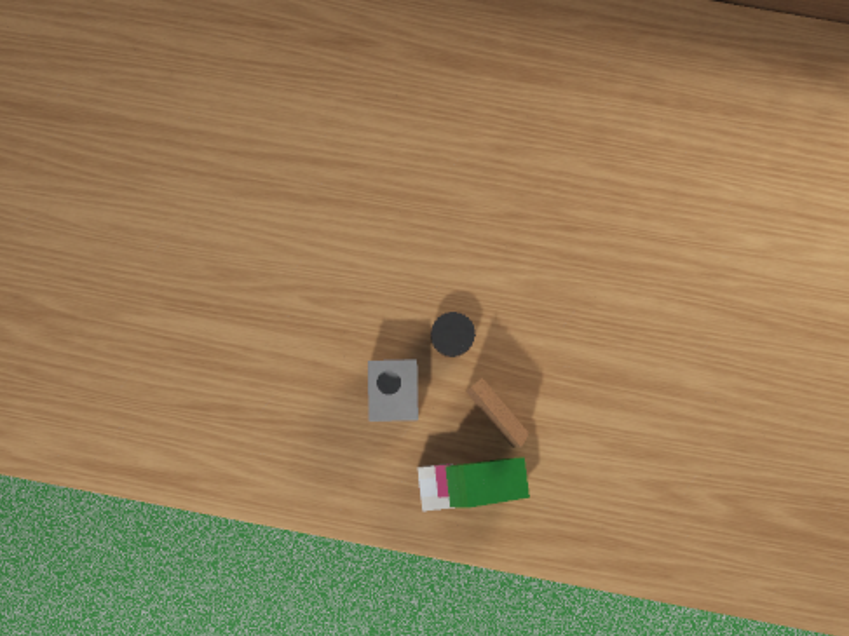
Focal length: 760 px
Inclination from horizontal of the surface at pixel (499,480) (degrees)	28 degrees
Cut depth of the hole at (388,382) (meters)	0.02 m
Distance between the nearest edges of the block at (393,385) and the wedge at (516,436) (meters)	0.06 m
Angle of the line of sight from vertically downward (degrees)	10 degrees
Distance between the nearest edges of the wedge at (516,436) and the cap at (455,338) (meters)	0.04 m
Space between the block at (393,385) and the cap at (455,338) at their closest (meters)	0.03 m
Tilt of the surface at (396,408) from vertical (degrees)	90 degrees
